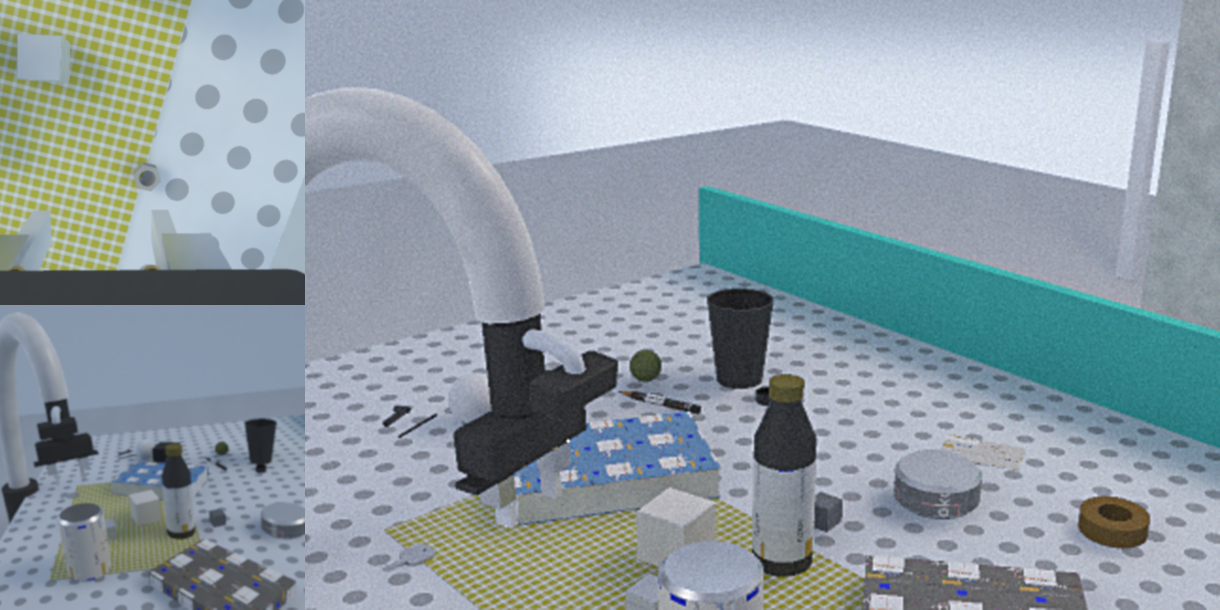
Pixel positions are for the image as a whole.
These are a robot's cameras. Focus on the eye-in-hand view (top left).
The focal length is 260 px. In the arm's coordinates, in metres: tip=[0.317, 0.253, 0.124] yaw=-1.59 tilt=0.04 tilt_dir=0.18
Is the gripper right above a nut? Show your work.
Nut: at (150, 183)
Going straight down, the gripper lands at: (111, 164)
Gap right in the picture: about 0.030 m
Gap up in the picture: about -0.015 m
Picture right, in the arm's axes = (cos(yaw), sin(yaw)) = (cos(-1.59), sin(-1.59)) = (-0.019, -1.000)
Picture up, in the arm's axes = (-sin(yaw), cos(yaw)) = (1.000, -0.019)
Move = gap right * picture right + gap up * picture up = 0.030 * (-0.019, -1.000) + (-0.015) * (1.000, -0.019) = (-0.016, -0.030) m
Goal = tip + move = (0.317, 0.253) + (-0.016, -0.030) = (0.301, 0.223) m
Distance to move = sqrt((-0.016)^2 + (-0.030)^2) = 0.034 m
Lined up (within 0.02 m)? 0.034 >= 0.02, so no
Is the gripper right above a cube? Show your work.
Cube: at (43, 58)
Going straight down, the gripper lands at: (111, 164)
Gap right in the picture: about -0.044 m
Gap up in the picture: about 0.082 m
Picture right, in the arm's axes = (cos(yaw), sin(yaw)) = (cos(-1.59), sin(-1.59)) = (-0.019, -1.000)
Picture up, in the arm's axes = (-sin(yaw), cos(yaw)) = (1.000, -0.019)
Move = gap right * picture right + gap up * picture up = -0.044 * (-0.019, -1.000) + 0.082 * (1.000, -0.019) = (0.083, 0.042) m
Goal = tip + move = (0.317, 0.253) + (0.083, 0.042) = (0.400, 0.295) m
Distance to move = sqrt(0.083^2 + 0.042^2) = 0.093 m
Lined up (within 0.02 m)? 0.093 >= 0.02, so no
